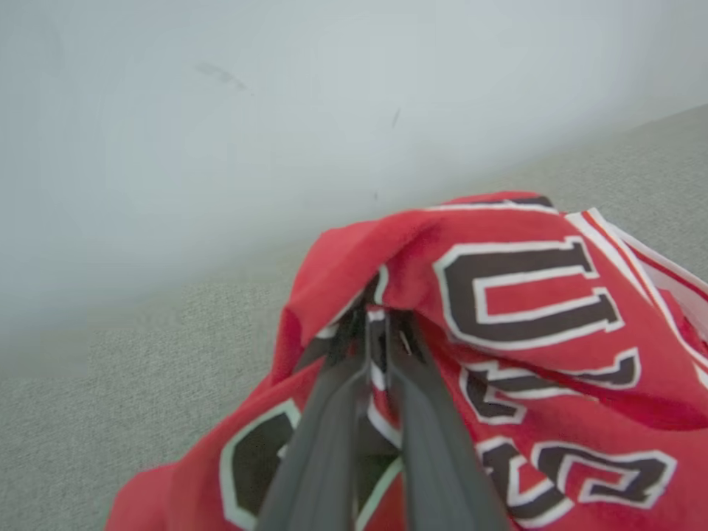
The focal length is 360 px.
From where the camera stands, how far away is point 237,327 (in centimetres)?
23.8

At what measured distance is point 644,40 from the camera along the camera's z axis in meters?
0.416

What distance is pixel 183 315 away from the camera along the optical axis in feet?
0.836

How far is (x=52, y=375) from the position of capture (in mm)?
231

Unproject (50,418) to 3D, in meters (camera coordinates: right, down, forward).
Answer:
(-0.171, 0.087, 0.206)

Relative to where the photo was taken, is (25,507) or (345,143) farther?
(345,143)

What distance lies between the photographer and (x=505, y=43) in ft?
1.186

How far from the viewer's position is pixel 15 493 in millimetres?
176

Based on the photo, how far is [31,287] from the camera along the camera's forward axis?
1.208ft

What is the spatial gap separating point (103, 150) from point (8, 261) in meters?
0.152

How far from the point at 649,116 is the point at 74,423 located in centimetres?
73.6

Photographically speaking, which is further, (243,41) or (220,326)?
(243,41)

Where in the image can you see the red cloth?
(525, 295)

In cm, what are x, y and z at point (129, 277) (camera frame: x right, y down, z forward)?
(-24.2, 1.3, 39.8)

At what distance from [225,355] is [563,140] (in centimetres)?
50.1

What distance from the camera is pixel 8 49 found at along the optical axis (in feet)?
0.796

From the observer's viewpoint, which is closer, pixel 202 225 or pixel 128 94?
pixel 128 94

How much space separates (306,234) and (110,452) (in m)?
0.292
